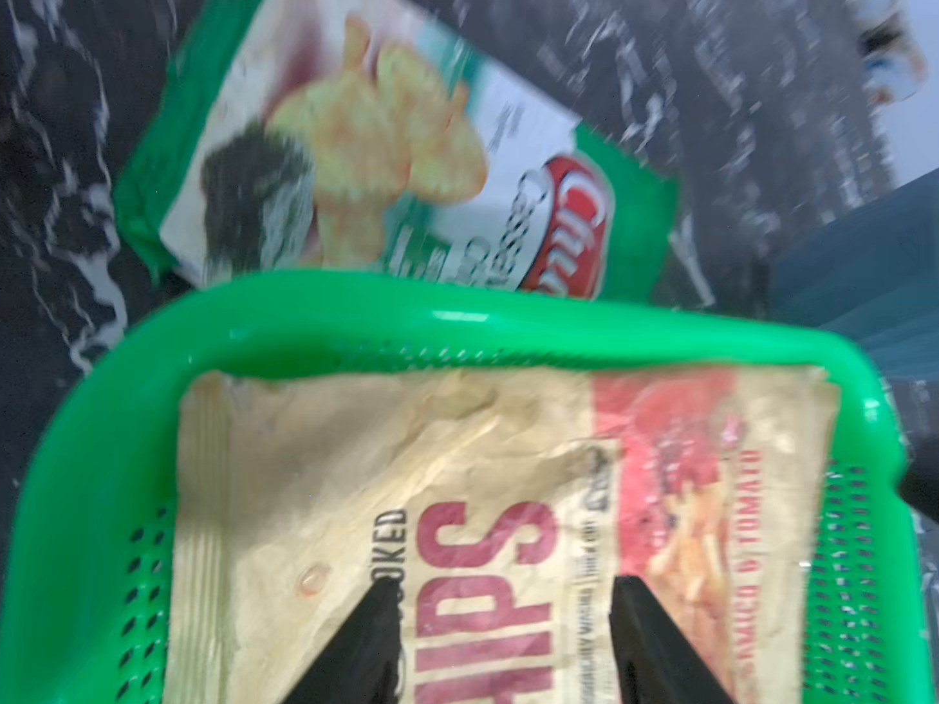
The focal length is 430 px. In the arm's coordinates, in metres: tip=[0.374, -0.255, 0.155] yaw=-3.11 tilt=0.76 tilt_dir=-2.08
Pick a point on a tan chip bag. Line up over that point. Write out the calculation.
Tan chip bag: at (489, 486)
Spot straight below the gripper: (429, 534)
Gap right in the picture ~ 0.021 m
Gap up in the picture ~ 0.015 m
Picture right, in the arm's axes = (cos(yaw), sin(yaw)) = (cos(-3.11), sin(-3.11)) = (-1.000, -0.032)
Picture up, in the arm's axes = (-sin(yaw), cos(yaw)) = (0.032, -1.000)
Move = gap right * picture right + gap up * picture up = 0.021 * (-1.000, -0.032) + 0.015 * (0.032, -1.000) = (-0.021, -0.016) m
Goal = tip + move = (0.374, -0.255) + (-0.021, -0.016) = (0.353, -0.271) m
Distance to move = sqrt((-0.021)**2 + (-0.016)**2) = 0.026 m
Lined up before moving (within 0.02 m)? 0.026 >= 0.02, so no
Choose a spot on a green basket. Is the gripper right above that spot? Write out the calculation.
Green basket: at (278, 325)
Spot straight below the gripper: (429, 534)
Gap right in the picture ~ -0.052 m
Gap up in the picture ~ 0.065 m
Picture right, in the arm's axes = (cos(yaw), sin(yaw)) = (cos(-3.11), sin(-3.11)) = (-1.000, -0.032)
Picture up, in the arm's axes = (-sin(yaw), cos(yaw)) = (0.032, -1.000)
Move = gap right * picture right + gap up * picture up = -0.052 * (-1.000, -0.032) + 0.065 * (0.032, -1.000) = (0.054, -0.063) m
Goal = tip + move = (0.374, -0.255) + (0.054, -0.063) = (0.428, -0.318) m
Distance to move = sqrt(0.054**2 + (-0.063)**2) = 0.083 m
Lined up (within 0.02 m)? 0.083 >= 0.02, so no
